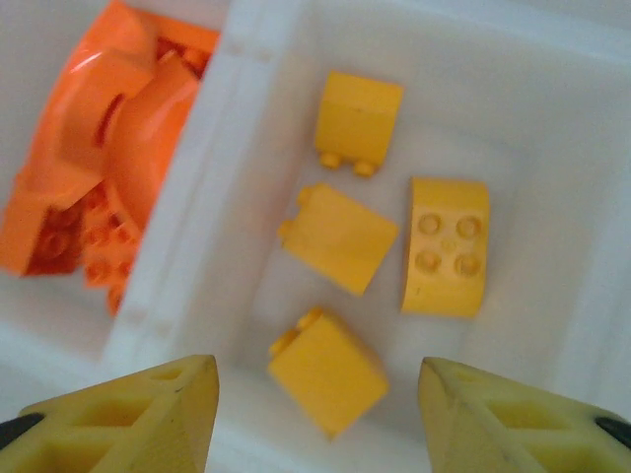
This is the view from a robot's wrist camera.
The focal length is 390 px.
Question: Would the yellow lego at column 360, row 105 make it through a 1 cm-wide passage? (yes/no)
Answer: no

Question: What is the real-world size of the yellow brick at column 446, row 271 at its longest? I need it in centimetres.
Answer: 5.7 cm

Question: Let's figure out how wide the yellow brick at column 446, row 271 is. I need it in centimetres.
Answer: 3.2 cm

Question: Depth estimate for the yellow lego at column 360, row 105, please. I need it in centimetres.
Answer: 15.5 cm

